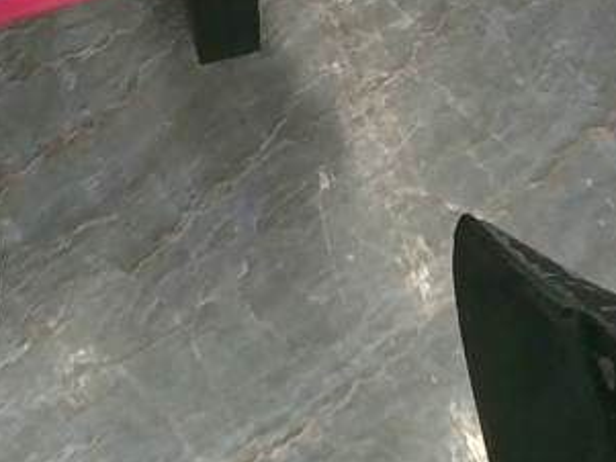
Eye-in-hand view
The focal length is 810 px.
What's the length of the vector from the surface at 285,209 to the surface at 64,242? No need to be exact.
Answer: Around 52 millimetres.
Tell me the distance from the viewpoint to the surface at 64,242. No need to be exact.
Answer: Around 182 millimetres.
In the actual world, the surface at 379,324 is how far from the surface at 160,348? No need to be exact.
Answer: Around 55 millimetres.
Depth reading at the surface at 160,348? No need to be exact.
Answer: Around 196 millimetres.
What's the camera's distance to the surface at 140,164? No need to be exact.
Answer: Around 180 millimetres.
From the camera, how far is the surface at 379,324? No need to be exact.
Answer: Around 206 millimetres.
